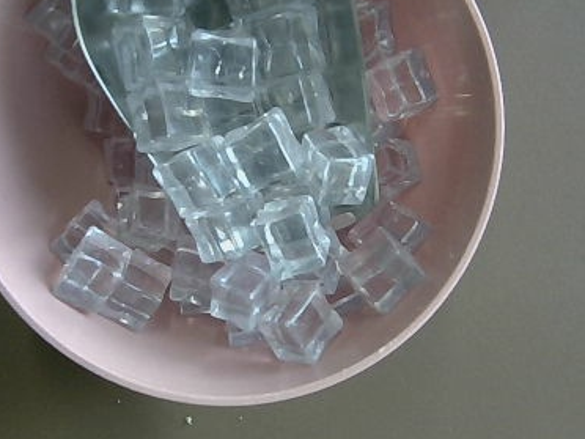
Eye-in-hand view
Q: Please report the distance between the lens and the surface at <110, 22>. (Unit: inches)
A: 10.3 in
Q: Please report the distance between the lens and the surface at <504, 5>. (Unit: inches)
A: 14.4 in
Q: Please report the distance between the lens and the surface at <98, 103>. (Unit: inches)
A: 12.6 in
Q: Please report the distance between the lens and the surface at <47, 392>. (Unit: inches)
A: 13.8 in
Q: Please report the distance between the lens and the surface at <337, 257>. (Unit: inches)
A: 11.3 in
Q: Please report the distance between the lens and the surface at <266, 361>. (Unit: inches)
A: 11.5 in
